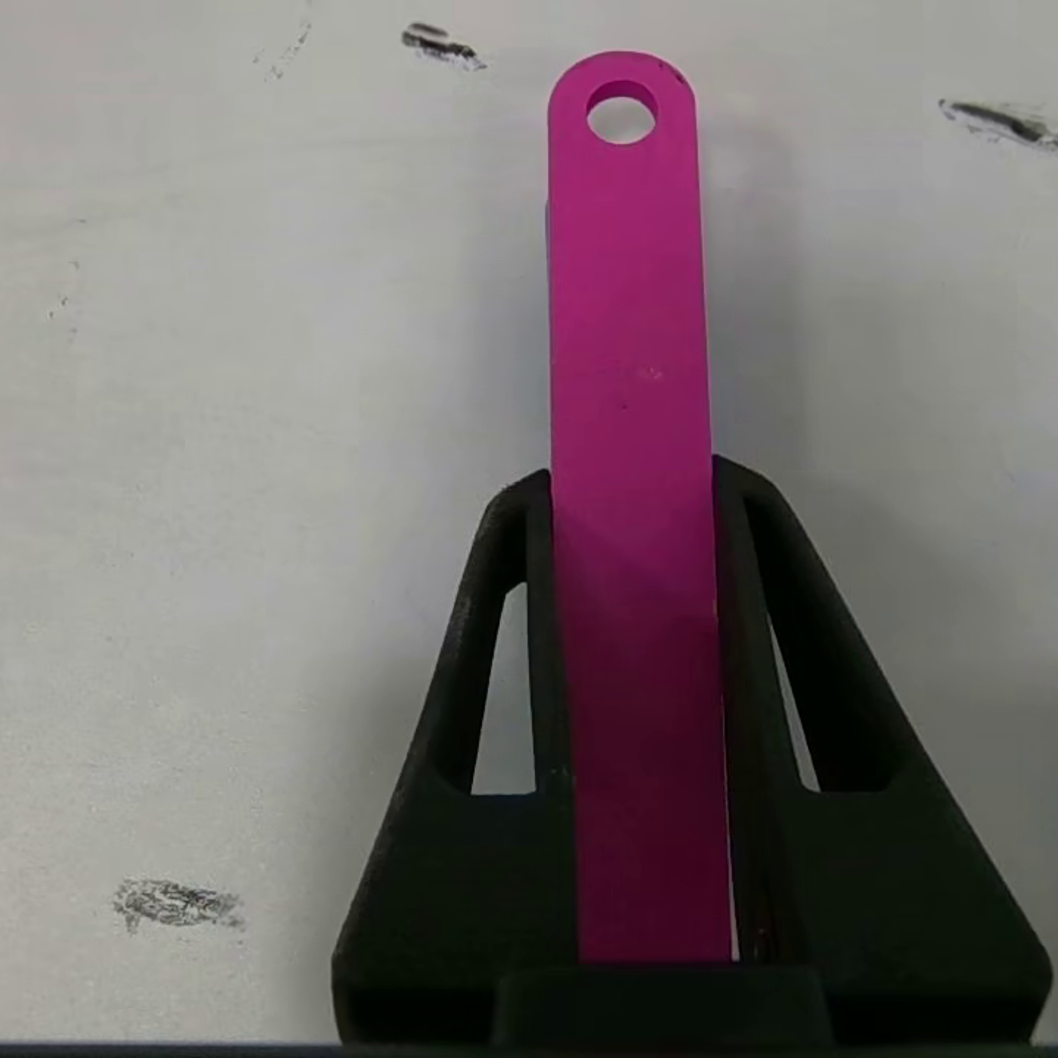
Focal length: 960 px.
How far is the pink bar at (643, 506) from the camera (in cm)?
12.0
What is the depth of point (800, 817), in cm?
8.6
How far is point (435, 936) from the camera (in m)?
0.08
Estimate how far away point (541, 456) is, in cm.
13.9
